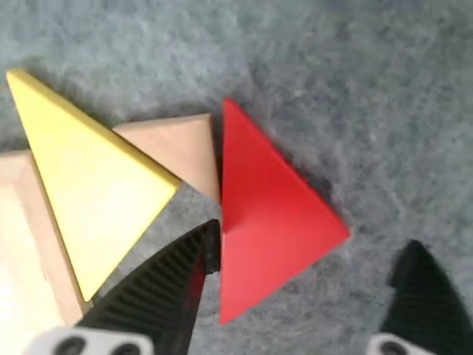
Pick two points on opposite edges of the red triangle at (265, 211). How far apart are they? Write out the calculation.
True span ≈ 4.4 cm
Edge pixels: (222, 211), (335, 212)
Span in the image = √((335 - 222)² + (212 - 211)²) = 113 px
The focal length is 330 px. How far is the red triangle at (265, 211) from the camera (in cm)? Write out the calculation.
Depth = focal length × true span / span in the image = 330 × 4.4 / 113 = 12.8 cm
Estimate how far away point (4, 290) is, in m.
0.150
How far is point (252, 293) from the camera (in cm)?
14.3
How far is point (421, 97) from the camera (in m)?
0.123
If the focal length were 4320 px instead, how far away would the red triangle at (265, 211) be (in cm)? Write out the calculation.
Depth = focal length × true span / span in the image = 4320 × 4.4 / 113 = 168.2 cm
